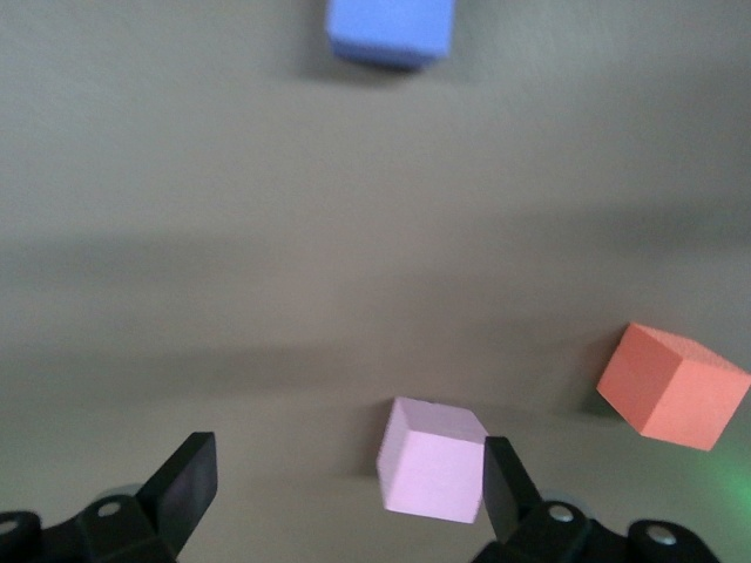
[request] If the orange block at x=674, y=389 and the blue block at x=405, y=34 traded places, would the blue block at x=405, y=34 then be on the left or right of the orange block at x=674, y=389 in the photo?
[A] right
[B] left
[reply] [A]
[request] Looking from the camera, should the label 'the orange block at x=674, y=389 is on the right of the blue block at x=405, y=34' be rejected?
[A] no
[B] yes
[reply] [A]
